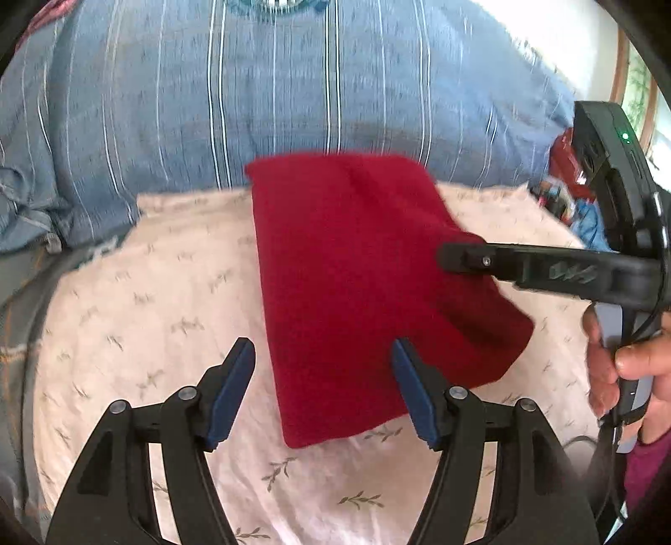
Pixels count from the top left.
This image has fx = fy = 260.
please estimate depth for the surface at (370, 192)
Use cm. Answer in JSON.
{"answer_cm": 20.8}

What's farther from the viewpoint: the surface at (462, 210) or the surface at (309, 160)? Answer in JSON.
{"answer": "surface at (462, 210)"}

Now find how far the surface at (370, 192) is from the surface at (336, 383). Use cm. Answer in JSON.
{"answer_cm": 15.4}

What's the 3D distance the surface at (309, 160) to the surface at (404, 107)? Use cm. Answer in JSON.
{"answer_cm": 19.7}

